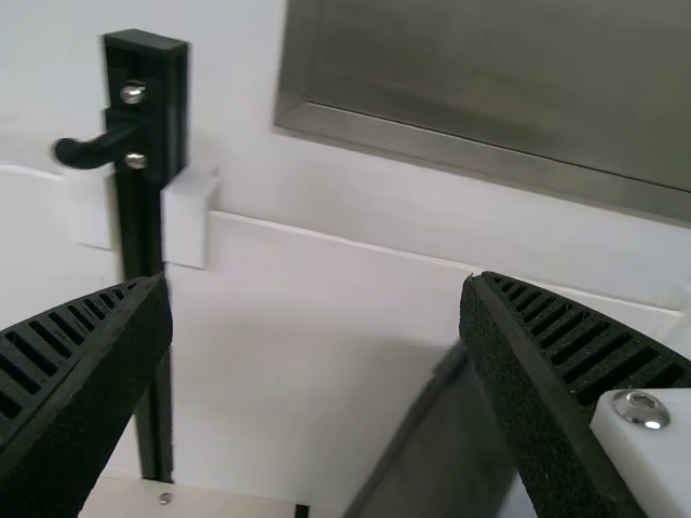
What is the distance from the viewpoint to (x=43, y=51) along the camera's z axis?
421 millimetres

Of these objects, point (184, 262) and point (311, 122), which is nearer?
point (184, 262)

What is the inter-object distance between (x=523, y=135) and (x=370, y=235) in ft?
0.644

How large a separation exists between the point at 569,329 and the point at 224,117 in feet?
1.395

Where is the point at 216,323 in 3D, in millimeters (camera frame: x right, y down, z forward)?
(-115, 57, 374)

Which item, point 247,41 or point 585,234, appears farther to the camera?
point 585,234

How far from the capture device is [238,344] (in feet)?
1.275

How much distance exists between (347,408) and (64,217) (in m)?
0.306

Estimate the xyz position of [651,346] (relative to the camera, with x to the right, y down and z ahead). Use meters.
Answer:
(0.055, 0.016, 0.075)

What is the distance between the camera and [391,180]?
46.7 cm

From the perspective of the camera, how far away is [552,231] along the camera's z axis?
494 mm

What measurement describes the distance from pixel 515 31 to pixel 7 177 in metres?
0.436

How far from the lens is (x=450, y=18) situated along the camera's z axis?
380 mm

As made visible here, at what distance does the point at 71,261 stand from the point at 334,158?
26.4cm

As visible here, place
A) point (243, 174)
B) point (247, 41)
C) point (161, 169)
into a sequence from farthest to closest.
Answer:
1. point (243, 174)
2. point (247, 41)
3. point (161, 169)

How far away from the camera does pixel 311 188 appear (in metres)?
0.477

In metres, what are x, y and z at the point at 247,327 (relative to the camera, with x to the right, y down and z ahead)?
(-0.087, 0.061, 0.376)

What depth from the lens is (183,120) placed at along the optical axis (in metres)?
0.307

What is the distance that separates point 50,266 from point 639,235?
1.999ft

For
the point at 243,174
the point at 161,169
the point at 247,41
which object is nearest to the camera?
the point at 161,169

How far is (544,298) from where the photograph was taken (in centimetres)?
9.5

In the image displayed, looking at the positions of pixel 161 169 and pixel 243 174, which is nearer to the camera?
pixel 161 169

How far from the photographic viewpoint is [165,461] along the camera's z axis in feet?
1.648
